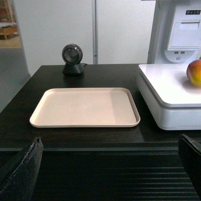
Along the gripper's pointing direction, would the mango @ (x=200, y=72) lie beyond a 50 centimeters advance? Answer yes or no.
No.

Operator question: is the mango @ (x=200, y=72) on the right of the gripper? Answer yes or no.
Yes.

